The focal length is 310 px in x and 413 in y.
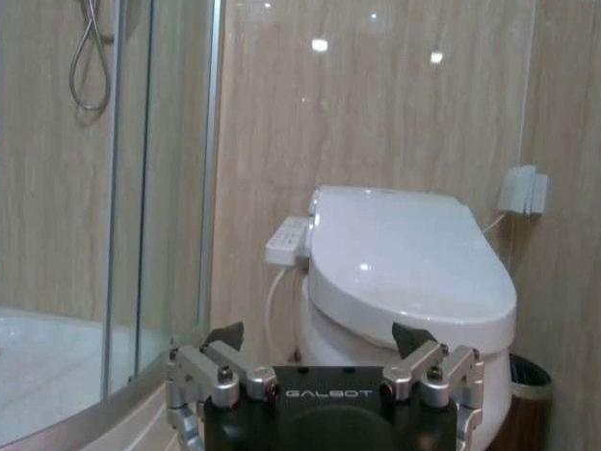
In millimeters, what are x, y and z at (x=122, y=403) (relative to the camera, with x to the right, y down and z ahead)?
(-425, 319, 737)

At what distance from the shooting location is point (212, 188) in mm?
1086

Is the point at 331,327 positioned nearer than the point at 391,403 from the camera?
No

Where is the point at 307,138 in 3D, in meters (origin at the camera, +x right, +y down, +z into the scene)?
(0.026, -0.222, 1.067)

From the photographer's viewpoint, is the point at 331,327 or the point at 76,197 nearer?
the point at 331,327

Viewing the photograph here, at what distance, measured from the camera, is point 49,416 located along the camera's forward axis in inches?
30.16

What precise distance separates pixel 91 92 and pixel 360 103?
955mm

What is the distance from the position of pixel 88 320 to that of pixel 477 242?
121.9 centimetres

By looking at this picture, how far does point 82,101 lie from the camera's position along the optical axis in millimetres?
1111

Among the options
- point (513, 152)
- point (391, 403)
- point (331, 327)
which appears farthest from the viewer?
point (513, 152)

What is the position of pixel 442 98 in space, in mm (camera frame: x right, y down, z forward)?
(475, -316, 1033)

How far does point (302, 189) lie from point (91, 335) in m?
0.831

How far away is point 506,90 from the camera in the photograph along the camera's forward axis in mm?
1005

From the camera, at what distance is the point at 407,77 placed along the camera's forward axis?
104.4 centimetres

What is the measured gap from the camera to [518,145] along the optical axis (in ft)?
3.284

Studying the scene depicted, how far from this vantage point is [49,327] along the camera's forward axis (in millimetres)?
1081

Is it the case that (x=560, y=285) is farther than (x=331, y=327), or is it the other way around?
(x=560, y=285)

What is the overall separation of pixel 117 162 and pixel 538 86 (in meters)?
1.178

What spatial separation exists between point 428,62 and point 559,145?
422 millimetres

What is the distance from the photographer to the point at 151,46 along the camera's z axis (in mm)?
748

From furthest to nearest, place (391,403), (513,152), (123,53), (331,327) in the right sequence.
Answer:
(513,152), (123,53), (331,327), (391,403)

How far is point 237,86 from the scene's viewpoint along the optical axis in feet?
3.565

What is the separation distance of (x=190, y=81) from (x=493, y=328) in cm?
95.0
